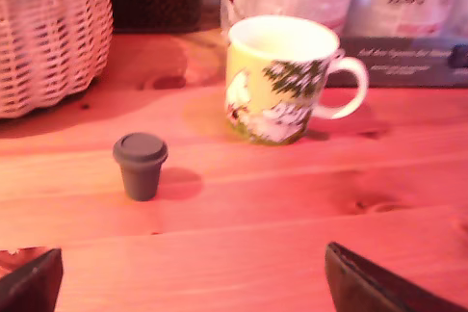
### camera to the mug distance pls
0.313 metres

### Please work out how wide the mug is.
0.106 metres

